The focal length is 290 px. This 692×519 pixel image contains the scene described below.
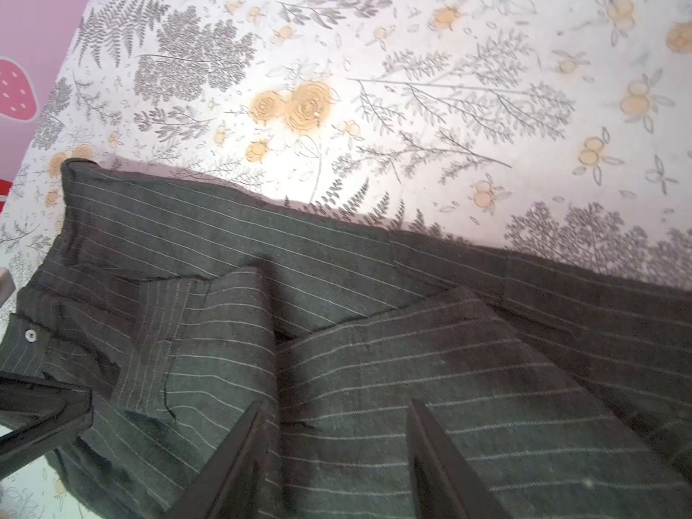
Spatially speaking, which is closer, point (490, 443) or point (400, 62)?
point (490, 443)

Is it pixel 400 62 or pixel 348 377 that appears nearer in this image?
pixel 348 377

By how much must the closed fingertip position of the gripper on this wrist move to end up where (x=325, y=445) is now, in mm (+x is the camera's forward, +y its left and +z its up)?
(82, 8, -56)

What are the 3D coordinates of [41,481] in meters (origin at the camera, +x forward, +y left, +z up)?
(0.271, 0.290, -0.197)

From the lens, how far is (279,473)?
0.543ft

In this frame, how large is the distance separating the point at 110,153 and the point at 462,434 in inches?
15.95

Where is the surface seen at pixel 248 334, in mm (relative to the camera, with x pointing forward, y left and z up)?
(201, 68, -48)

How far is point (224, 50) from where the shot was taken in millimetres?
279

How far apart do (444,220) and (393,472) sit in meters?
0.143

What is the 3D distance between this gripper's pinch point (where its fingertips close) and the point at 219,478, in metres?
0.039

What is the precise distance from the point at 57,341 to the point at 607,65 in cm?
46.8

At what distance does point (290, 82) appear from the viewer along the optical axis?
249 mm

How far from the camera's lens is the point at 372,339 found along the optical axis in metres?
0.189

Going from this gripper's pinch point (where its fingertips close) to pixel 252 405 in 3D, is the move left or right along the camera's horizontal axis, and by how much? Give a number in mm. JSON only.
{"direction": "left", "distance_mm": 25}

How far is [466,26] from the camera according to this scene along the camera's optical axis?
211mm

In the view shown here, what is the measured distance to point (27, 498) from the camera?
0.272m

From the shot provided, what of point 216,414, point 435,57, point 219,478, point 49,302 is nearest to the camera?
point 219,478

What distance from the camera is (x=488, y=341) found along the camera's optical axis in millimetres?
166

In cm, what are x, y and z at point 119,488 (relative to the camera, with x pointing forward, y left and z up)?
(23.1, 18.3, -17.2)

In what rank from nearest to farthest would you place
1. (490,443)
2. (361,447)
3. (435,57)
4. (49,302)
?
1. (490,443)
2. (361,447)
3. (435,57)
4. (49,302)

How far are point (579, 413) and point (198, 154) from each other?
12.80 inches

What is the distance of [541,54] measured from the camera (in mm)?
193

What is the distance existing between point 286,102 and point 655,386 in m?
0.293

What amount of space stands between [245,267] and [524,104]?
22.4cm

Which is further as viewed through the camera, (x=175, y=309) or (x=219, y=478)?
(x=175, y=309)

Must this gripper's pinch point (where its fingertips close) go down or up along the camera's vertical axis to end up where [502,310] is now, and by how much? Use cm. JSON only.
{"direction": "up", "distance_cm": 2.0}

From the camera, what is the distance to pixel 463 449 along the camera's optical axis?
0.154m
